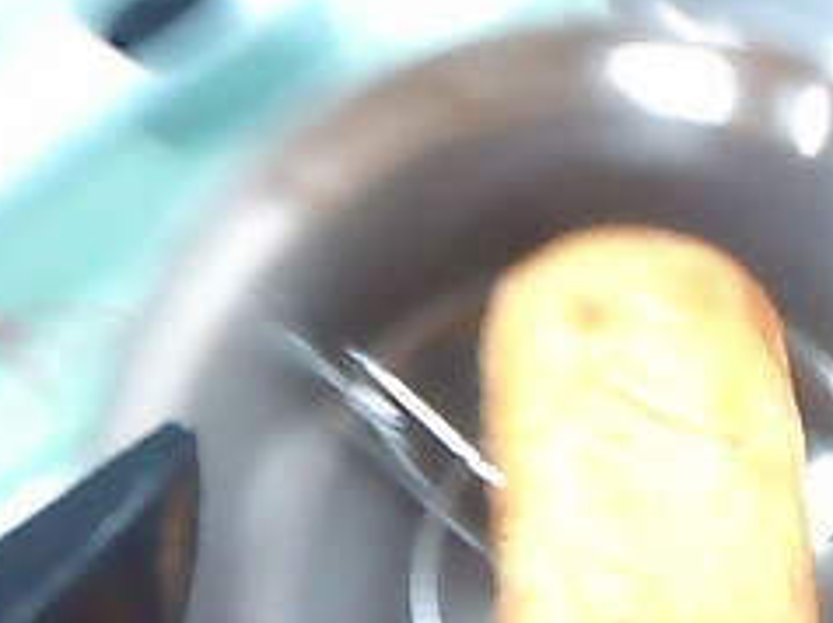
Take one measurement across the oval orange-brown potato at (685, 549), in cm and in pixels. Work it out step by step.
Real size ≈ 4.6 cm
Edges: (494, 563), (812, 541)
Size in pixels = sqrt((812 - 494)^2 + (563 - 541)^2) = 319 px
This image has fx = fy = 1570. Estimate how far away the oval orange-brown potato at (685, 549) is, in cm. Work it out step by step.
Distance = focal length * real size / size in pixels = 1570 * 4.6 / 319 = 22.6 cm
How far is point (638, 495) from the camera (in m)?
0.226
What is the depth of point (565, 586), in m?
0.222
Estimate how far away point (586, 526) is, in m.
0.225
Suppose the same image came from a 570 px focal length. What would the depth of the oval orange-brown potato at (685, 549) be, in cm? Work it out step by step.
Distance = focal length * real size / size in pixels = 570 * 4.6 / 319 = 8.2 cm
